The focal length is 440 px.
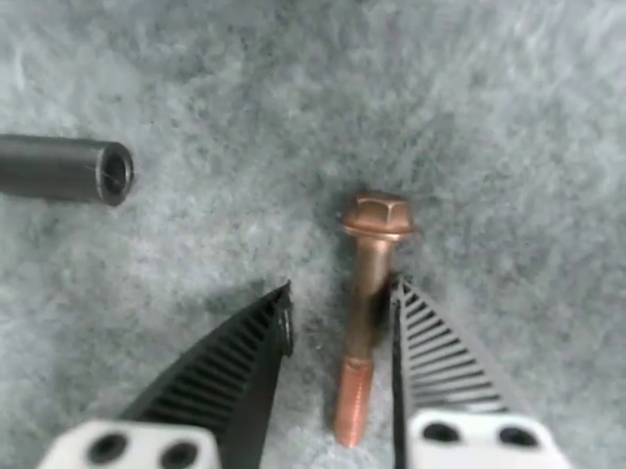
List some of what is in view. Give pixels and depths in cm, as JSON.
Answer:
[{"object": "black sleeve", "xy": [64, 168], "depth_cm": 12.1}, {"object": "copper bolt", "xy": [368, 292], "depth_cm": 11.8}]

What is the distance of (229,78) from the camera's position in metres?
0.12

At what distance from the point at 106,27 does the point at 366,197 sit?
8.8 centimetres

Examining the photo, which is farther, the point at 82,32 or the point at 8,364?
the point at 8,364

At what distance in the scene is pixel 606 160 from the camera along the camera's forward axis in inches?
4.34

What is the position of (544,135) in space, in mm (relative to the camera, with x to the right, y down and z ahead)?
(58, -25, 112)

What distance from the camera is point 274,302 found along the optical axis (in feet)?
0.40

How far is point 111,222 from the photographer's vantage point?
0.14 m

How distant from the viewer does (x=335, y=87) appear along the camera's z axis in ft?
0.39

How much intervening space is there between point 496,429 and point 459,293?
5.2cm

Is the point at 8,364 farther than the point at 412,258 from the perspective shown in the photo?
Yes

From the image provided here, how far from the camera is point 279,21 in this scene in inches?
4.62

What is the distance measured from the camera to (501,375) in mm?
88

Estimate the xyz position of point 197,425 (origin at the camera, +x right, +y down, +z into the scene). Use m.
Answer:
(-0.021, 0.035, 0.081)

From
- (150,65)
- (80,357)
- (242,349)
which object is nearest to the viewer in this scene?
(242,349)

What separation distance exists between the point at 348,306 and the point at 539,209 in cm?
5.7

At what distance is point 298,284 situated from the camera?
0.424 feet

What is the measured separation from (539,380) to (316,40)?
0.11 metres
